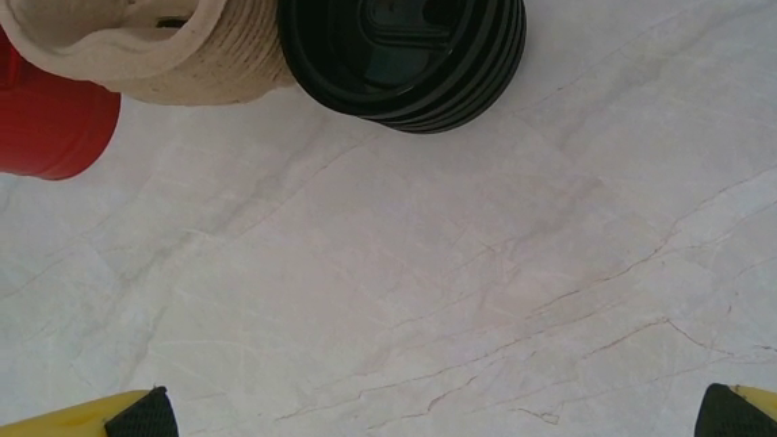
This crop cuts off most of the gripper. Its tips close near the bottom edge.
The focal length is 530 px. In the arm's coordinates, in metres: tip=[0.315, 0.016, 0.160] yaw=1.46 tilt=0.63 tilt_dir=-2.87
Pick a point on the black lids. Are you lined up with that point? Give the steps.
Black lids: pixel (402, 8)
Where the gripper would land if lowered straight down: (523, 333)
Offset right in the picture ≈ -0.036 m
Offset up in the picture ≈ 0.129 m
Picture right, in the arm's axes = (cos(yaw), sin(yaw)) = (cos(1.46), sin(1.46)) = (0.111, 0.994)
Picture up, in the arm's axes = (-sin(yaw), cos(yaw)) = (-0.994, 0.111)
Move = offset right × picture right + offset up × picture up = -0.036 × (0.111, 0.994) + 0.129 × (-0.994, 0.111) = (-0.132, -0.021) m
New position = tip + move = (0.315, 0.016) + (-0.132, -0.021) = (0.183, -0.005) m
Distance to move = √((-0.132)² + (-0.021)²) = 0.134 m
Lined up (within 0.02 m)? 0.134 ≥ 0.02, so no
